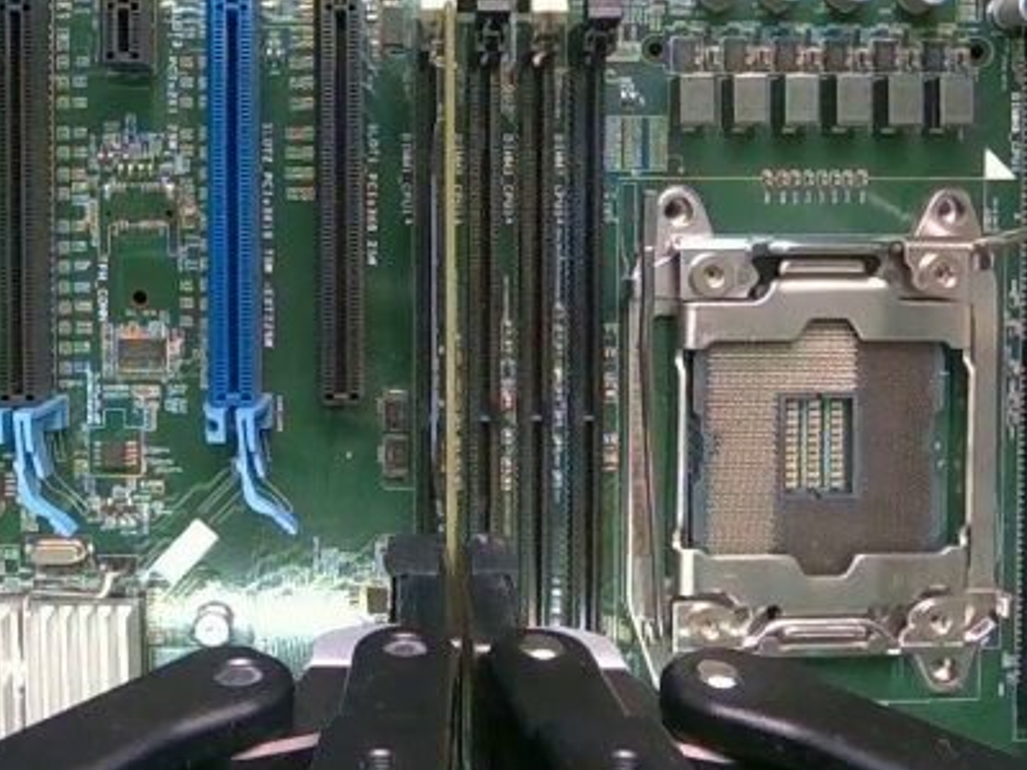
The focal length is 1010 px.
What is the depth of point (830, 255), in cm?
20.2
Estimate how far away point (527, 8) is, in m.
0.195
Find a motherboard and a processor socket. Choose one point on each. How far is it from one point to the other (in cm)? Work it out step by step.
Motherboard: pixel (371, 147), depth: about 20.3 cm
Processor socket: pixel (833, 411), depth: about 20.4 cm
Difference in the image plane: about 10.8 cm
Depth difference = 20.4 - 20.3 = 0.1 cm
Total distance = sqrt(difference in the image plane^2 + depth difference^2) = sqrt(10.8^2 + 0.1^2) = 10.8 cm
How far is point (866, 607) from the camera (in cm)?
20.2
